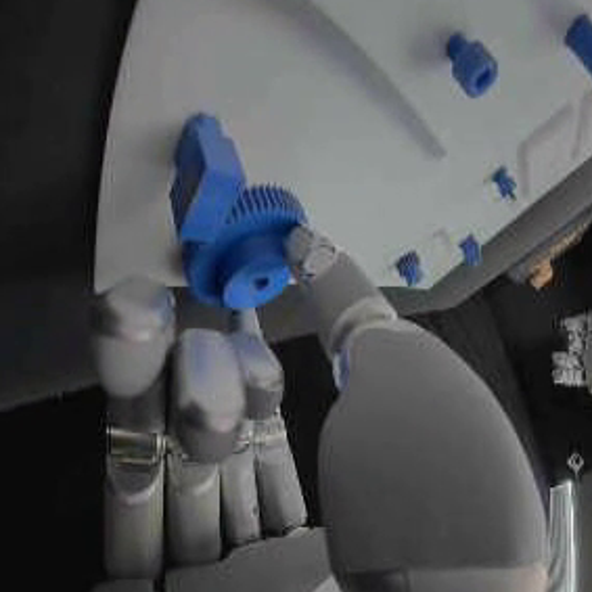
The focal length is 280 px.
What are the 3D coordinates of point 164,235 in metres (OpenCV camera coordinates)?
(-0.056, -0.022, 0.114)

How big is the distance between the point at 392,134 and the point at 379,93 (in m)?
0.03

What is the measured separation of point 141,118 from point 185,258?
0.197 feet

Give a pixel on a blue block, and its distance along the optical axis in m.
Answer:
[199, 172], 0.072 m

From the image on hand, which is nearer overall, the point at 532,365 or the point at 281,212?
the point at 281,212

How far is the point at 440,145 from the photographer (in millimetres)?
139

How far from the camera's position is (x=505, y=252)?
457 mm

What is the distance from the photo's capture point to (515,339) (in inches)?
83.79

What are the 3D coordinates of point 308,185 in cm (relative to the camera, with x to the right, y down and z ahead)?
(0.6, -4.2, 13.0)

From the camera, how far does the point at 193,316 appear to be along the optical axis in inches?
7.19

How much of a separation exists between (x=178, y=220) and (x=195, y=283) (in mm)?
49

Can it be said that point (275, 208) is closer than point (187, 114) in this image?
No

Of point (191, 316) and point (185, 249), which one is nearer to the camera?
point (185, 249)

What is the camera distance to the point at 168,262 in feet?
0.42

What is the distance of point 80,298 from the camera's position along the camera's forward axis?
12.3 cm

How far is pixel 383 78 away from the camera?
0.10 meters

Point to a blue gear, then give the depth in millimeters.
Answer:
[247,245], 120 millimeters

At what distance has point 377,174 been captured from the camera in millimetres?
142

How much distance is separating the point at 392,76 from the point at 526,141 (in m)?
0.14
